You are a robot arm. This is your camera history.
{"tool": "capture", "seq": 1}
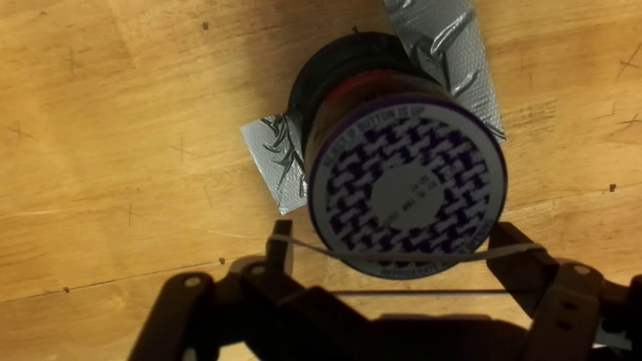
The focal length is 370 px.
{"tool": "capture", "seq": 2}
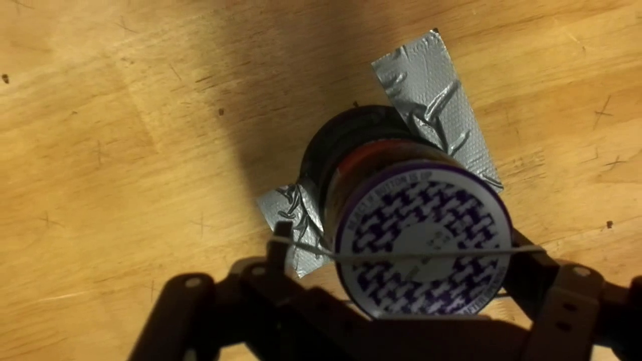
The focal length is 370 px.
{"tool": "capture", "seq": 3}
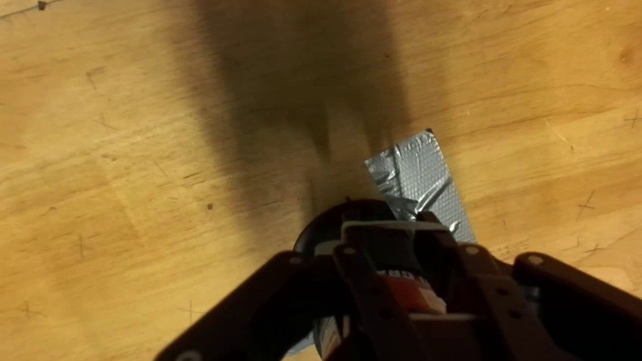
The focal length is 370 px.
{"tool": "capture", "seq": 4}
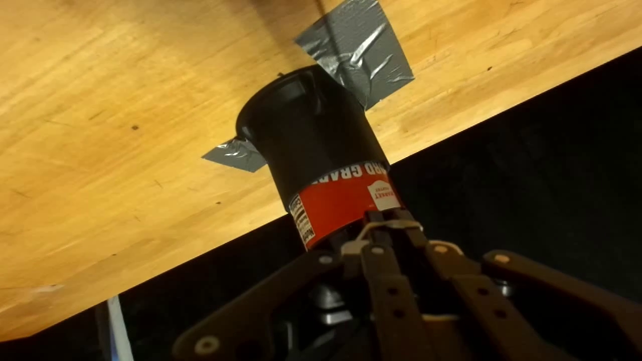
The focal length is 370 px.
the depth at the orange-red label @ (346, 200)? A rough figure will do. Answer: 23 cm
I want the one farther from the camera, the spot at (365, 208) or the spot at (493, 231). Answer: the spot at (493, 231)
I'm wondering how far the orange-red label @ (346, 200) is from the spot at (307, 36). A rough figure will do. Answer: 10 cm
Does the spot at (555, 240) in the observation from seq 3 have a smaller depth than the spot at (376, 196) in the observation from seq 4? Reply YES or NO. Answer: NO
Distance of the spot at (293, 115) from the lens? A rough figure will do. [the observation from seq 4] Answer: 24 cm
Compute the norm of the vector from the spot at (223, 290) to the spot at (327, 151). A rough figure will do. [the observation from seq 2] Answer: 14 cm
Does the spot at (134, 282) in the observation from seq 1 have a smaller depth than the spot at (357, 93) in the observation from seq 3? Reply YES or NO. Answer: NO
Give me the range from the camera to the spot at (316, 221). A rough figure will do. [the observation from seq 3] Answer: 25 cm
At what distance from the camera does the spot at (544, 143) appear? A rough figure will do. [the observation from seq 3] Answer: 25 cm
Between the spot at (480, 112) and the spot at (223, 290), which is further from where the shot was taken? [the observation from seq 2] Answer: the spot at (480, 112)
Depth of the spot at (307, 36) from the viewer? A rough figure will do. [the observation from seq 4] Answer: 21 cm
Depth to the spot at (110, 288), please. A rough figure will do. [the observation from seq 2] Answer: 28 cm
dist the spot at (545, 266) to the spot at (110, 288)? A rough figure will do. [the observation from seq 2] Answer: 29 cm
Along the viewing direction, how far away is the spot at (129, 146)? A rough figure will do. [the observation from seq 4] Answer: 24 cm
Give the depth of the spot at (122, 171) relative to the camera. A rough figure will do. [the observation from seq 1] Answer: 26 cm
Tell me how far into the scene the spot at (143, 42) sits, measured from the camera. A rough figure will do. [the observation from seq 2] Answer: 24 cm
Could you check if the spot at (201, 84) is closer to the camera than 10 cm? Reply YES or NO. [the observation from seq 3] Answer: NO
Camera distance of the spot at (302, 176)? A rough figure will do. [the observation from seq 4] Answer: 24 cm
